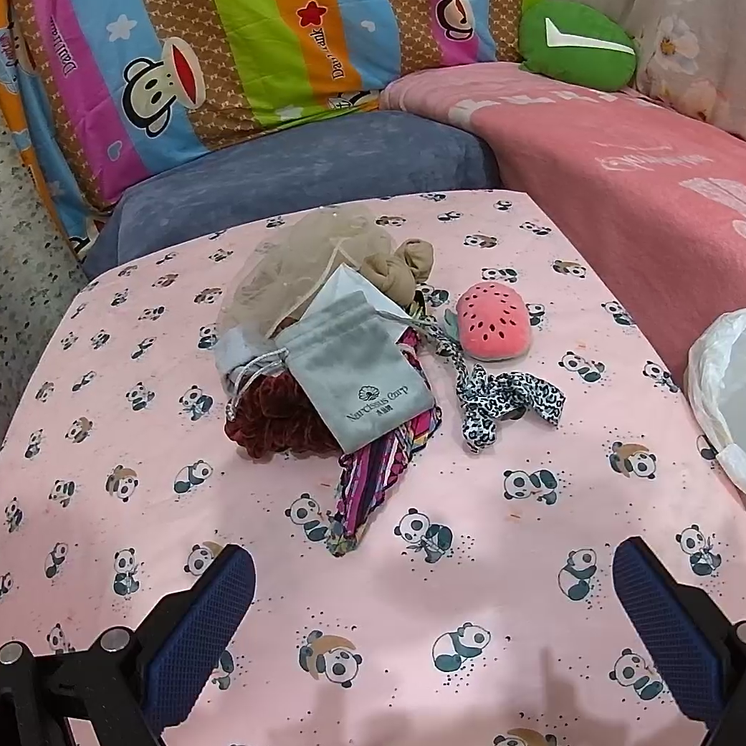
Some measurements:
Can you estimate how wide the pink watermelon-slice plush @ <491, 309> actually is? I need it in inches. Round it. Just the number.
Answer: 2
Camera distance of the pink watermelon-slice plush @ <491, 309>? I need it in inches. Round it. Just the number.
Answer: 13
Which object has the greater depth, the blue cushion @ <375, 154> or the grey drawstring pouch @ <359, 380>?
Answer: blue cushion
